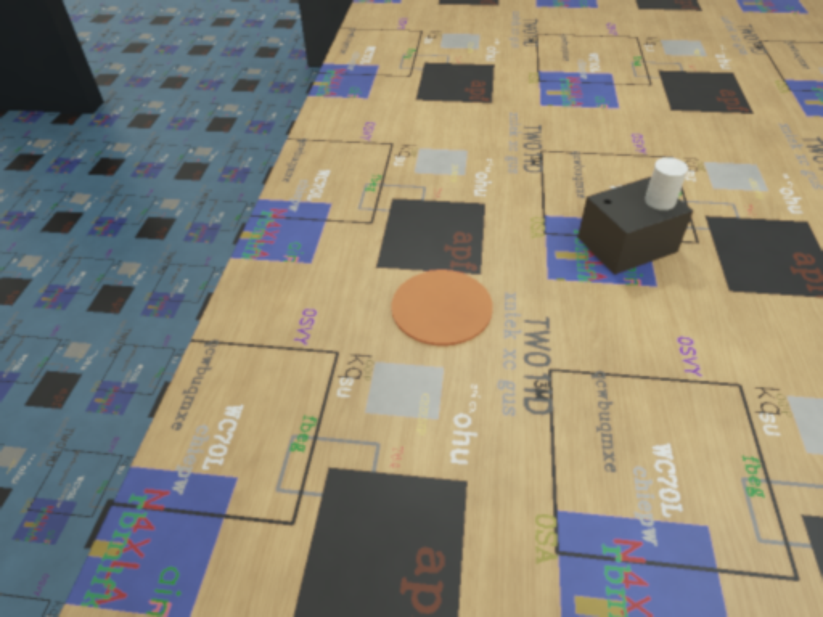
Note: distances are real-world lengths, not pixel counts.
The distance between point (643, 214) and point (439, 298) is 214 mm.
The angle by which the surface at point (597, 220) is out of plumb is 1 degree.
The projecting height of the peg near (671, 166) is 40 mm.
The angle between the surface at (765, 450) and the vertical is 90 degrees.
